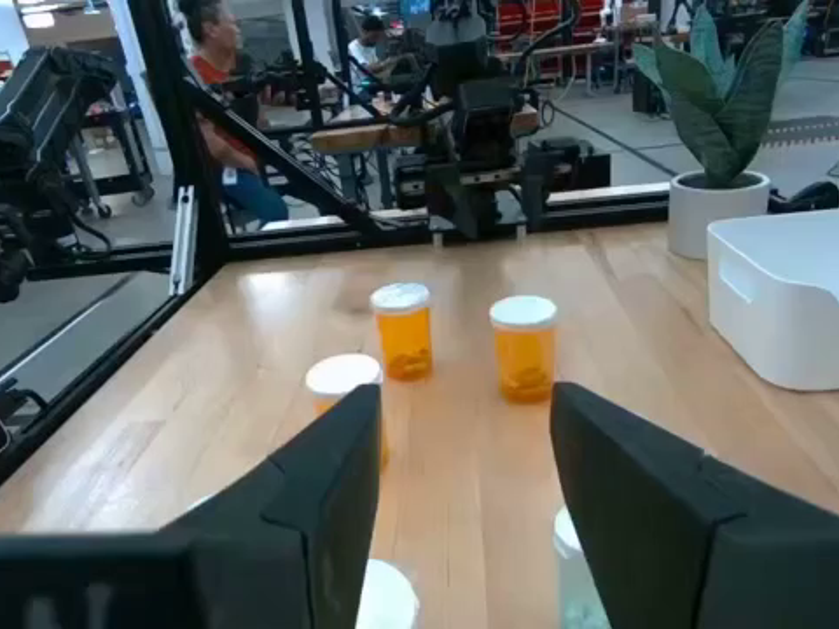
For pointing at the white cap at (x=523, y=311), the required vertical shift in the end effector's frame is down.
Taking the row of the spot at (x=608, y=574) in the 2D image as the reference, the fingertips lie above it.
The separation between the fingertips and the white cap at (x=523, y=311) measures 11.3 inches.
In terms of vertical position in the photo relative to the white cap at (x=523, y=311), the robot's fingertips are further down.
